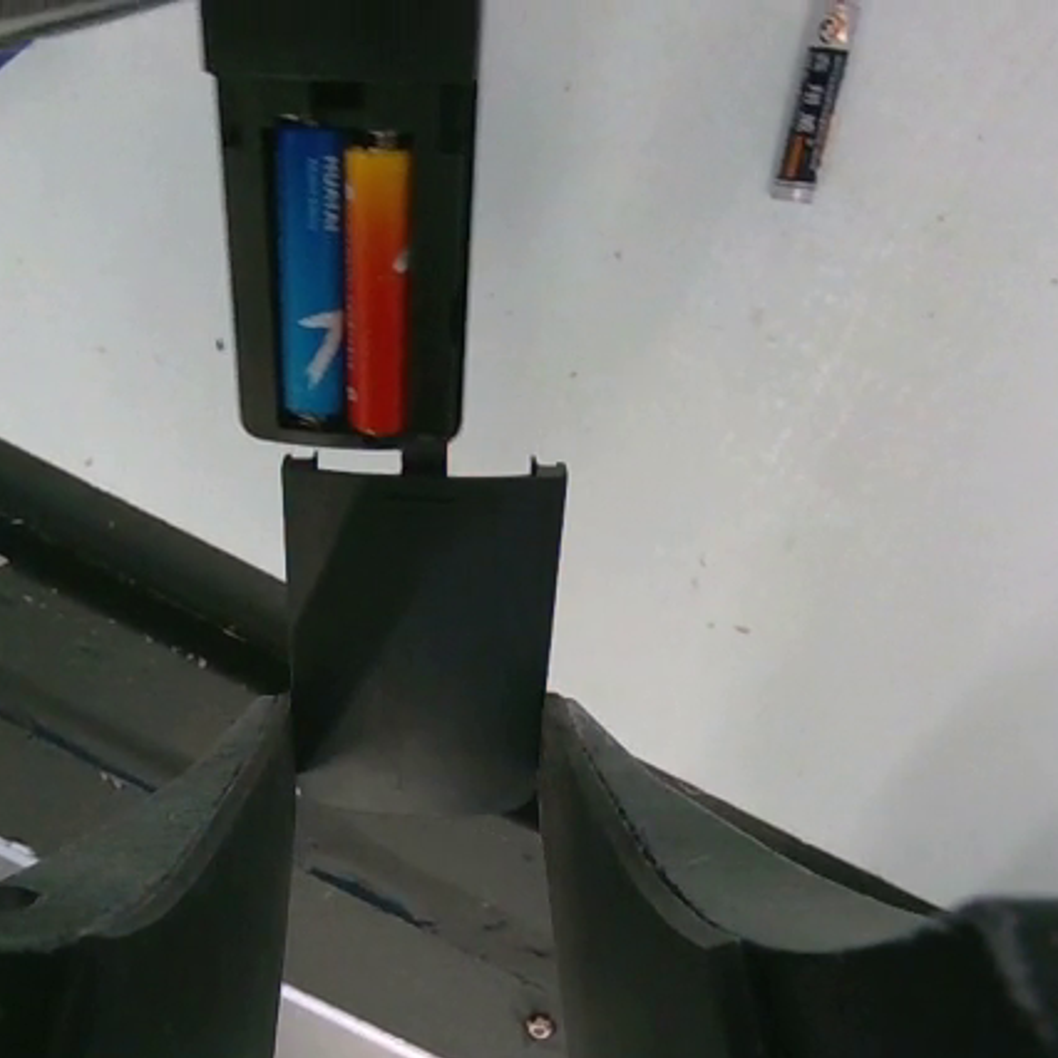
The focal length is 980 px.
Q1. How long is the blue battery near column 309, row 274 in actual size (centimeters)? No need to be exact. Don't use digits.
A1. Four centimetres.

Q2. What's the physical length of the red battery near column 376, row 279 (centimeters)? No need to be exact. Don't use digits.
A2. Four centimetres.

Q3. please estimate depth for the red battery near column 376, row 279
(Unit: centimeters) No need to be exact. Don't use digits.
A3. Fourteen centimetres.

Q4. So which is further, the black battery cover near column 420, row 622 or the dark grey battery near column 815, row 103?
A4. The dark grey battery.

